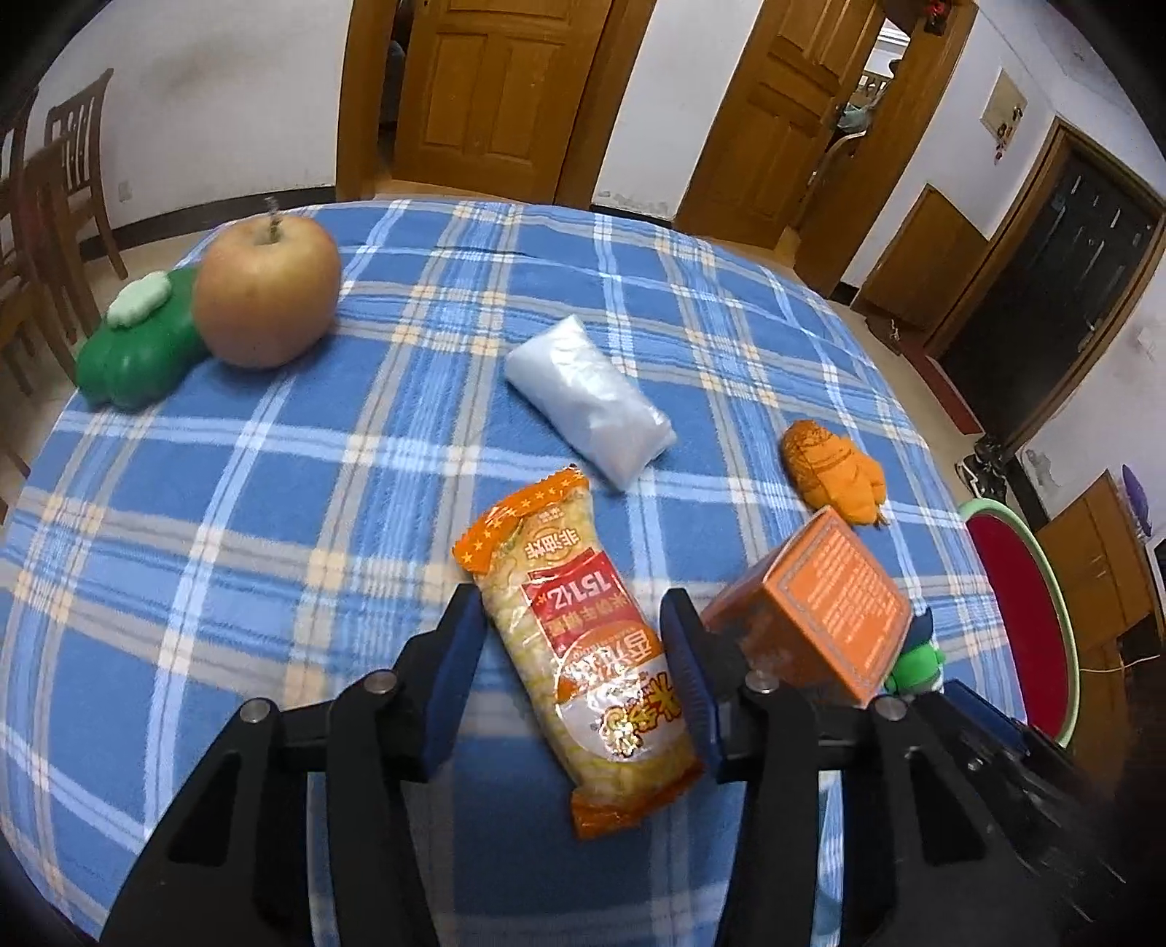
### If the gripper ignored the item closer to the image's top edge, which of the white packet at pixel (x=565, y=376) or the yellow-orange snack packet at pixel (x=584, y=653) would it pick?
the yellow-orange snack packet

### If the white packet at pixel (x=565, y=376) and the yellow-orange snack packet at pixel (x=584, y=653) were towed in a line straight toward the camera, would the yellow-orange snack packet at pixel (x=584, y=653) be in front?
yes

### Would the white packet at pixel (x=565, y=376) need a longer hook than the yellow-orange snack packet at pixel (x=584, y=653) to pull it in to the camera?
yes

